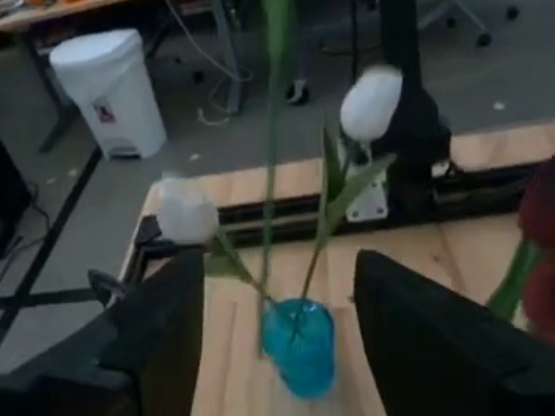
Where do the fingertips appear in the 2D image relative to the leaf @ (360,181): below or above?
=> below
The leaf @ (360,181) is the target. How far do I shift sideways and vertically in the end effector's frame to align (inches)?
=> right 2.9 and down 2.5
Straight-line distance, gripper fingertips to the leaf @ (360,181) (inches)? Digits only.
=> 10.5
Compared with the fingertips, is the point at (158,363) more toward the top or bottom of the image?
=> bottom
